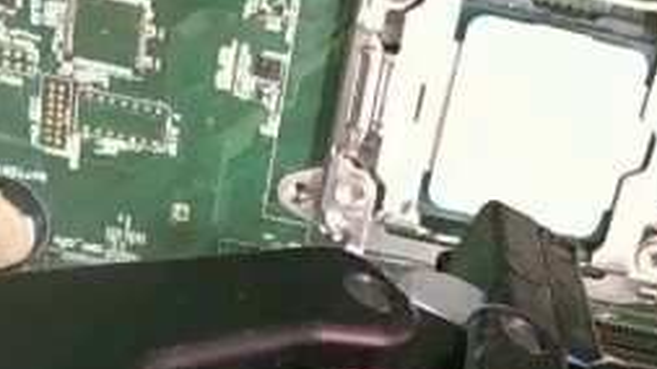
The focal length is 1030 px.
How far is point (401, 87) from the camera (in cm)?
21.8
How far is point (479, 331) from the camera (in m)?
0.122
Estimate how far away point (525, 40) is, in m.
0.212
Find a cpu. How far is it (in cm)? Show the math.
Position in the image: (549, 118)
Opposite edges: (448, 107), (646, 150)
Span in the image = √((646 - 448)² + (150 - 107)²) = 203 px
Physical span ≈ 4.4 cm
Depth = focal length × physical span / span in the image = 1030 × 4.4 / 203 = 22.3 cm
